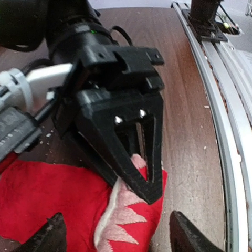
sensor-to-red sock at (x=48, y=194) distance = 14cm.
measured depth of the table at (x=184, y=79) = 23cm.
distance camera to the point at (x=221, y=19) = 36cm.
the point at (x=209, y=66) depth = 25cm.
